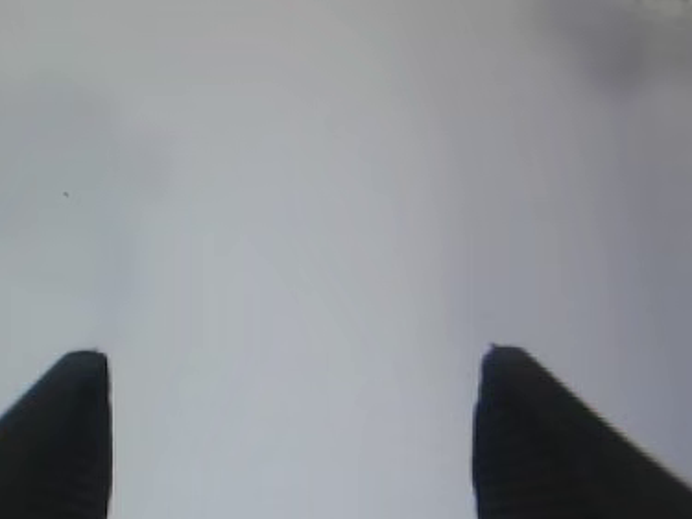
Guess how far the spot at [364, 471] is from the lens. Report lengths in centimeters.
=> Around 36.1 centimeters.
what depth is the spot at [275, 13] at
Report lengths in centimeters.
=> 37.1 centimeters.
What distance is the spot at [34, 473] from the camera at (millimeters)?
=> Roughly 88 millimeters from the viewpoint.
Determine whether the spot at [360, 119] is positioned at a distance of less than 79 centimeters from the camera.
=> Yes.
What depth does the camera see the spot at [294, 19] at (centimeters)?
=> Around 37.0 centimeters.
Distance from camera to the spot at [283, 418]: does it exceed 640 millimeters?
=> No.
